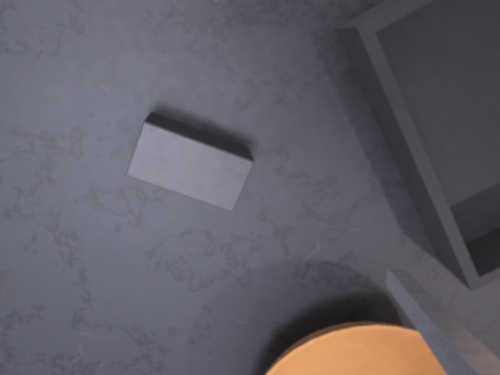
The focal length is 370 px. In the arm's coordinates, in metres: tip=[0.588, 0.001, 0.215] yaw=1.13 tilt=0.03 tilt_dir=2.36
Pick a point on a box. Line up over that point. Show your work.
Box: pixel (190, 162)
Where the gripper would land: (202, 156)
Offset right in the picture: about -0.007 m
Offset up in the picture: about -0.004 m
Picture right, in the arm's axes = (cos(yaw), sin(yaw)) = (cos(1.13), sin(1.13)) = (0.427, 0.904)
Picture up, in the arm's axes = (-sin(yaw), cos(yaw)) = (-0.904, 0.427)
Move = offset right * picture right + offset up * picture up = -0.007 * (0.427, 0.904) + (-0.004) * (-0.904, 0.427) = (0.001, -0.008) m
Target = tip + move = (0.588, 0.001) + (0.001, -0.008) = (0.589, -0.007) m
Distance to move = sqrt(0.001^2 + (-0.008)^2) = 0.008 m
Lined up before moving (within 0.02 m)? 0.008 < 0.02, so yes
